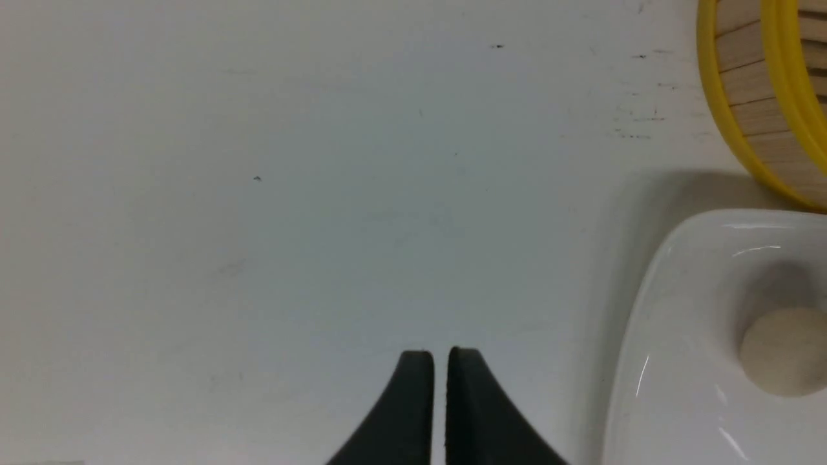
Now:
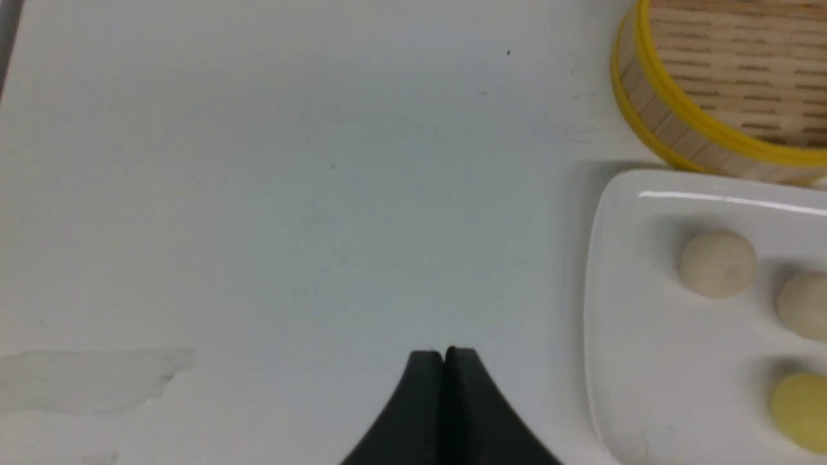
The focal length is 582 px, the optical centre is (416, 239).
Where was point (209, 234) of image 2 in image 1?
[81, 299]
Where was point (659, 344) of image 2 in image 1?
[701, 437]
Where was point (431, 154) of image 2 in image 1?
[416, 162]
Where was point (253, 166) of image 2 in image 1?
[137, 184]
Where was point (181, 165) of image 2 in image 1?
[19, 183]
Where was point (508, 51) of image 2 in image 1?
out of view
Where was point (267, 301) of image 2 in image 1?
[182, 395]
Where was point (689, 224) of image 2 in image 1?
[768, 274]
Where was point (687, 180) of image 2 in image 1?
[783, 218]
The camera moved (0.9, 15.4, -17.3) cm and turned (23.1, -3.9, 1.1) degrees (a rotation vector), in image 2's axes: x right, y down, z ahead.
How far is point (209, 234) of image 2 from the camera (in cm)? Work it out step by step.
Match in image 1: (81, 299)
Lens distortion: small
Corrected for the turn = (81, 299) rotated by (-23.1, 3.9, -1.1) degrees = (95, 561)
Disparity in y = 561 − 234 = 327 px
Pixels from centre = 561 − 239 = 322 px
Depth = (focal length × move down − pixels from centre × move ahead) / disparity = (582 × 15.4 − 322 × (-17.3)) / 327 = (8962.8 − (-5570.6)) / 327 = 14533.4 / 327 = 44.4 cm
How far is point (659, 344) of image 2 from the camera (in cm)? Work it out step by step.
Match in image 1: (701, 437)
Lens distortion: small
Corrected for the turn = (701, 437) rotated by (-23.1, 3.9, -1.1) degrees = (849, 771)
Disparity in y = 771 − 344 = 427 px
Pixels from centre = 771 − 239 = 532 px
Depth = (focal length × move down − pixels from centre × move ahead) / disparity = (582 × 15.4 − 532 × (-17.3)) / 427 = (8962.8 − (-9203.6)) / 427 = 18166.4 / 427 = 42.5 cm
